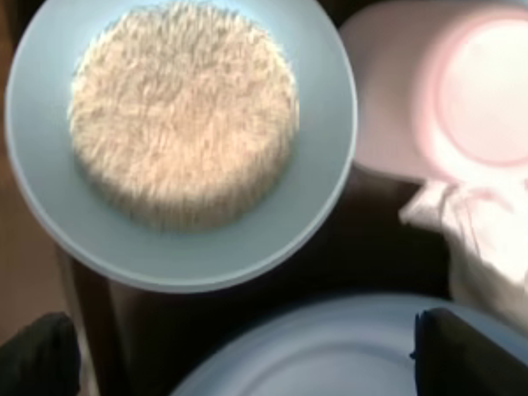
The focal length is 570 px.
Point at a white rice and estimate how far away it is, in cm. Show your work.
Location: (182, 88)
Edge pixels: (69, 116), (298, 116)
Span in pixels = 298 − 69 = 229 px
Actual span ≈ 9.4 cm
Distance from the camera = focal length × actual span ÷ span in pixels = 570 × 9.4 ÷ 229 = 23.4 cm
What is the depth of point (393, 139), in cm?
19.0
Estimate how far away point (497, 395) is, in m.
0.067
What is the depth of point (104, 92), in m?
0.229
